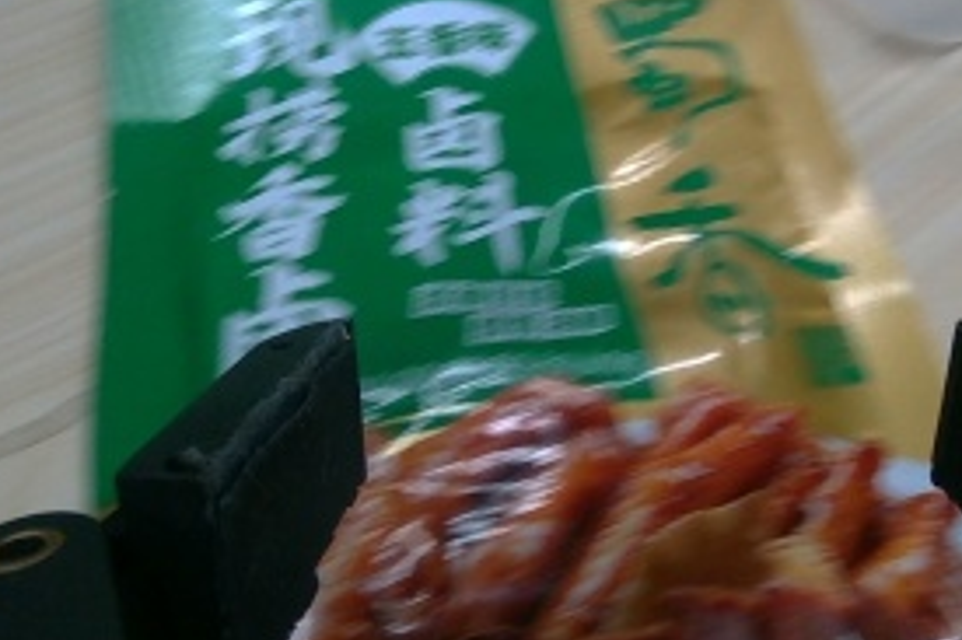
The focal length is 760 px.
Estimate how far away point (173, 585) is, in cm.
6.1
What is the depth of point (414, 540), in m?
0.12
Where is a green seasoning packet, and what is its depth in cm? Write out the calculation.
Location: (477, 141)
Endpoints: (113, 213), (865, 203)
Apparent span = √((865 − 113)² + (213 − 203)²) = 752 px
Actual span ≈ 16.4 cm
Depth = focal length × actual span / apparent span = 760 × 16.4 / 752 = 16.6 cm
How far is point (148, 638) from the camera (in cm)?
6.3
